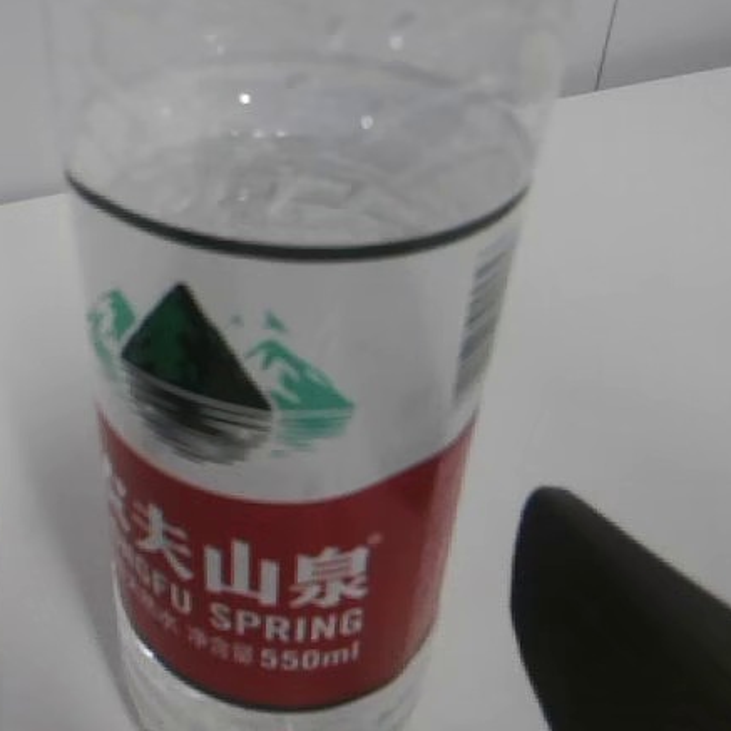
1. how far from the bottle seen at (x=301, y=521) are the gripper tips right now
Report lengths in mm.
14 mm.
